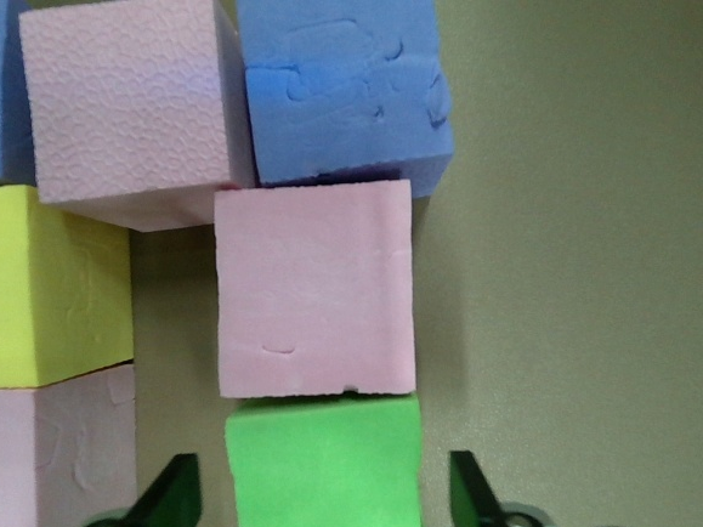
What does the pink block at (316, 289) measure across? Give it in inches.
My estimate is 2.3 in.
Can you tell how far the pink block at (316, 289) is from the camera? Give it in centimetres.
I'd say 14.1 cm.
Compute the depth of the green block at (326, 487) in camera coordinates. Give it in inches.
5.5 in, roughly.
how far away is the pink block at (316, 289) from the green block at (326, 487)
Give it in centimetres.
That's roughly 5.9 cm.
